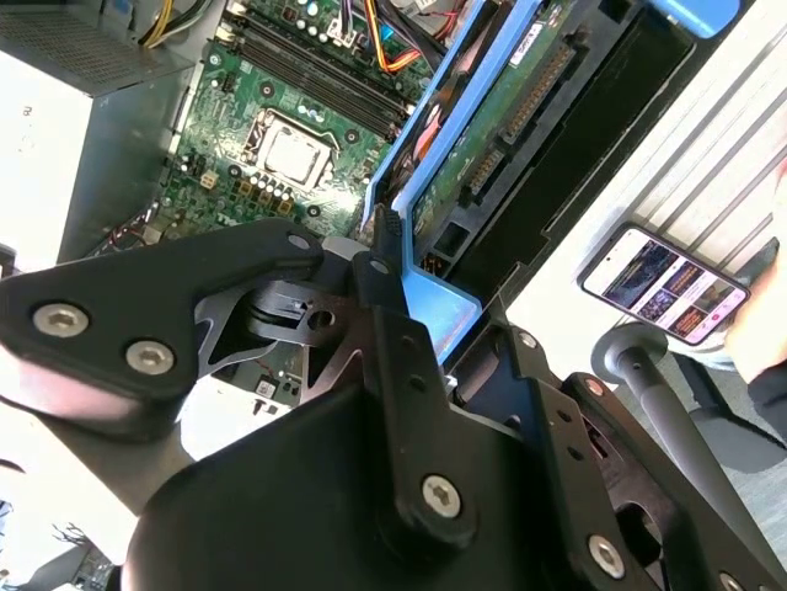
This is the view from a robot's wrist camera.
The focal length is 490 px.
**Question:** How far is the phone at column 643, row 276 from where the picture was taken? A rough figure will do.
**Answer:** 0.47 m

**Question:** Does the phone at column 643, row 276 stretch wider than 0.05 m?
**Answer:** Yep

